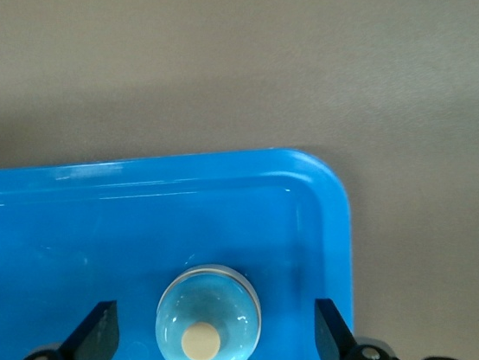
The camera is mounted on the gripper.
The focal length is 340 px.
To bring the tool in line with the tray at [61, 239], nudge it left.
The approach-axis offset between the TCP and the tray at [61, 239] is 2 inches.
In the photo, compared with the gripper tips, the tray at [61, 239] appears higher.
